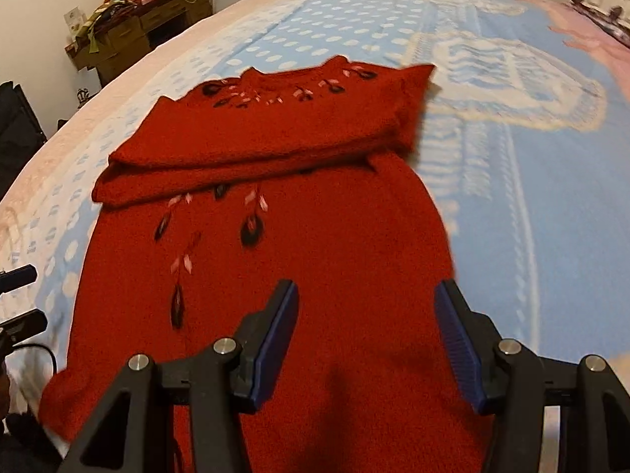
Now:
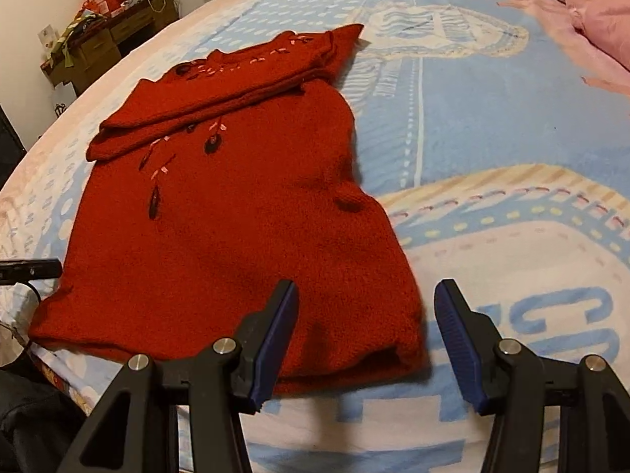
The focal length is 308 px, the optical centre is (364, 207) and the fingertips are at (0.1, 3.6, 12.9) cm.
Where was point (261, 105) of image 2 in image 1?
[313, 176]
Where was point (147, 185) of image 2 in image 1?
[166, 272]
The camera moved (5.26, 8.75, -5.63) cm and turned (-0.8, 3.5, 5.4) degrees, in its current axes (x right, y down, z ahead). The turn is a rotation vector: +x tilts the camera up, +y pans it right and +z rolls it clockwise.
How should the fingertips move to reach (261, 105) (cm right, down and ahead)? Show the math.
Match in image 1: (313, 176)
Lens distortion: too large to triangulate
Depth by eye: about 31.3 cm
Right of the camera: about -11.4 cm
Down from the camera: about -11.2 cm
Offset = (right, down, depth) - fingertips = (-11.4, -11.2, 31.3) - (0.1, 3.6, 12.9) = (-11.5, -14.8, 18.4) cm
Would the fingertips close on that exact spot? no
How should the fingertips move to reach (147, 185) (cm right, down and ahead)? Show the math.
Match in image 1: (166, 272)
Lens distortion: too large to triangulate
Depth by eye: about 25.2 cm
Right of the camera: about -21.8 cm
Down from the camera: about -2.2 cm
Offset = (right, down, depth) - fingertips = (-21.8, -2.2, 25.2) - (0.1, 3.6, 12.9) = (-21.9, -5.8, 12.3) cm
Would the fingertips close on that exact spot? no
